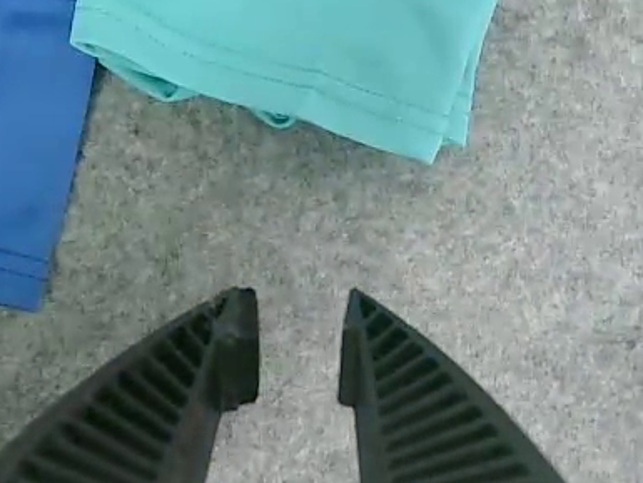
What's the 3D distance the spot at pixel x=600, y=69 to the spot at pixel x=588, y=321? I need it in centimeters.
10.4 centimeters
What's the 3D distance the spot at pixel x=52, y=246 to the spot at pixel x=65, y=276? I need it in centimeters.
1.2 centimeters
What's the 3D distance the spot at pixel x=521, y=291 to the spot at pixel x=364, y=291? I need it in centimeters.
6.7 centimeters
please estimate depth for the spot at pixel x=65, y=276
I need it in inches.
10.0 inches
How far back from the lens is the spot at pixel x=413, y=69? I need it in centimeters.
25.2 centimeters
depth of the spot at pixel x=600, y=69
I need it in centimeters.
30.7 centimeters
